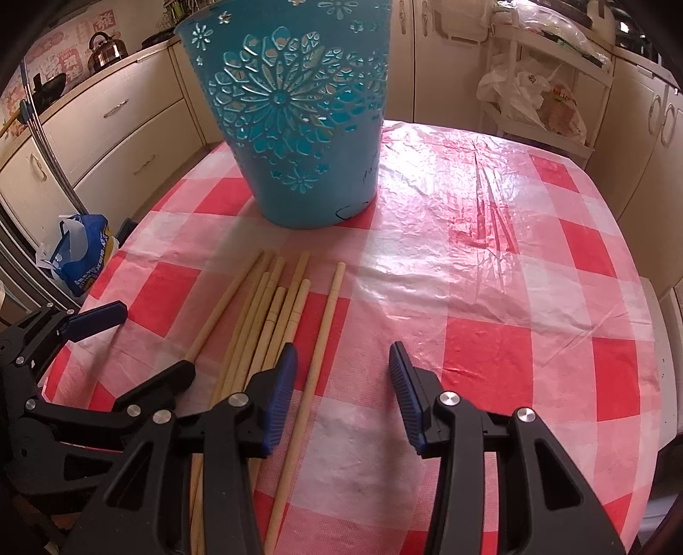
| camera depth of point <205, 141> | 116 cm |
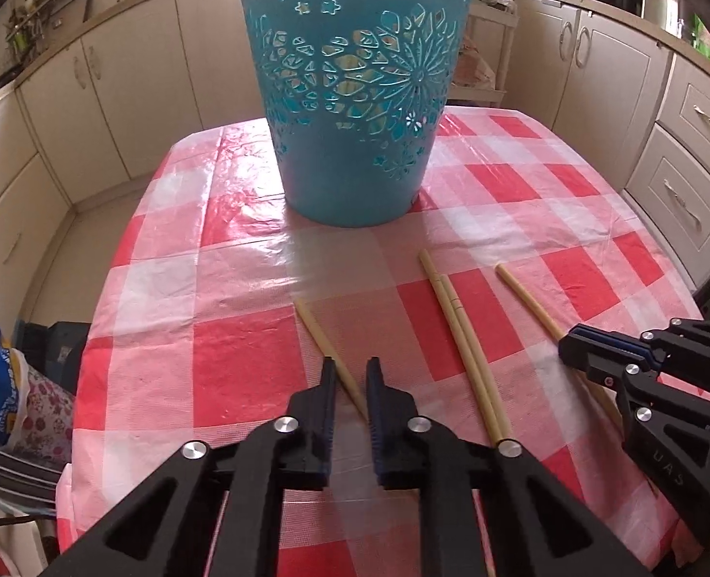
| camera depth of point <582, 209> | 21 cm |
